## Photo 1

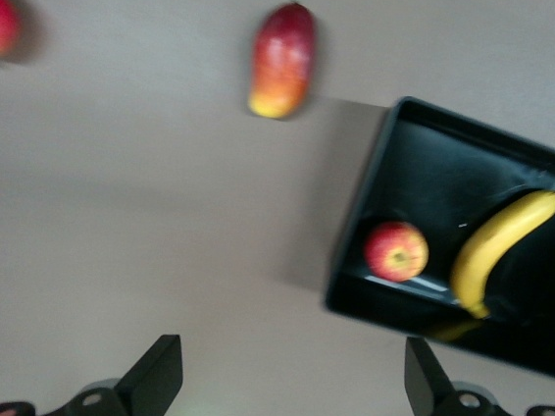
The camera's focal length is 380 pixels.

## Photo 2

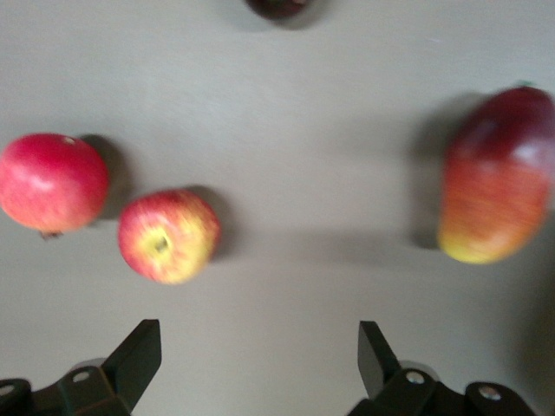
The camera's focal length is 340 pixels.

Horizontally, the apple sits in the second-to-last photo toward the right.
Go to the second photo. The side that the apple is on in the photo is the left.
